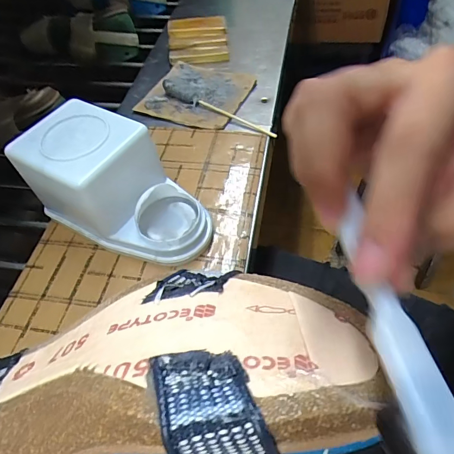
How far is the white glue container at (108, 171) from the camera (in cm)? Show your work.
Edge pixels: (62, 103), (180, 264)
True size ≈ 20.3 cm
Size in the image = sqrt((180 - 62)^2 + (264 - 103)^2) = 200 px
Focal length ≈ 370 px
Distance = focal length * true size / size in the image = 370 * 20.3 / 200 = 37.6 cm
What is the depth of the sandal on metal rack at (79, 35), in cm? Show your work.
Edge pixels: (20, 36), (138, 36)
True size ≈ 22.3 cm
Size in the image = 138 - 20 = 118 px
Distance = focal length * true size / size in the image = 370 * 22.3 / 118 = 69.9 cm
